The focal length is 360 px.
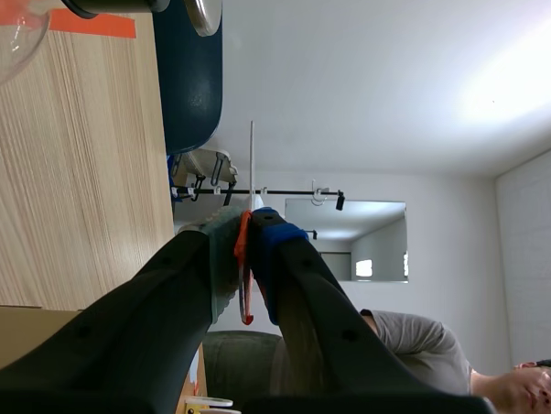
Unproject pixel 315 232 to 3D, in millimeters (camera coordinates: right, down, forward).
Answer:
(344, 217, 3096)

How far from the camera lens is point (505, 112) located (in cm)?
171.8

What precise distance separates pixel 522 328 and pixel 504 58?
5.976ft

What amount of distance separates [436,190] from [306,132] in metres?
1.20

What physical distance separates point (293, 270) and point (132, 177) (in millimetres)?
373

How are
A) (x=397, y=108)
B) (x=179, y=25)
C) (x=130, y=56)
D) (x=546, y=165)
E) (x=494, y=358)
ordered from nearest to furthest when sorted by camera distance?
(x=130, y=56), (x=179, y=25), (x=397, y=108), (x=546, y=165), (x=494, y=358)

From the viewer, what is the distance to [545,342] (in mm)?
2092

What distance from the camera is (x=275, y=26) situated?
125.7cm

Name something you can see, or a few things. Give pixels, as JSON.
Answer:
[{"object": "paddle", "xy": [251, 166]}, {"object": "grey shirt", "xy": [421, 345]}]

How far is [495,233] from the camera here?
254.1 centimetres

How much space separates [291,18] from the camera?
1222mm

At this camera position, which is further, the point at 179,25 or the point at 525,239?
the point at 525,239

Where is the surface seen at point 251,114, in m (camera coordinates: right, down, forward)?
(-0.126, -0.480, 1.870)

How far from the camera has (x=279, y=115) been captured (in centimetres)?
187.2

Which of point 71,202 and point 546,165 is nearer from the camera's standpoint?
point 71,202

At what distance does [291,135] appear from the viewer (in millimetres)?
2088

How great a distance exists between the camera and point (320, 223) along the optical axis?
3053mm

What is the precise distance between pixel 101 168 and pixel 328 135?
182.8 cm
